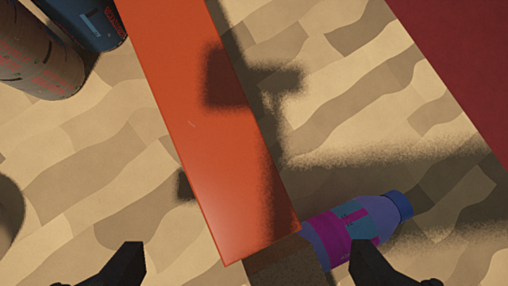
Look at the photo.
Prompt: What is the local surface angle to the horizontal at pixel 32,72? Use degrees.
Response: 90°.

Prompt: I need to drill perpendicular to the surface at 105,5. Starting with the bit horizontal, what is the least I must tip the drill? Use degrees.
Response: 0°.

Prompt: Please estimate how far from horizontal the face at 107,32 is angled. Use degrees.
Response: 90°.

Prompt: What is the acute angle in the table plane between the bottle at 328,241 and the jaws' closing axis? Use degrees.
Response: 22°.

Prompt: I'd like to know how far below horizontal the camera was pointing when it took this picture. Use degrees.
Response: 79°.

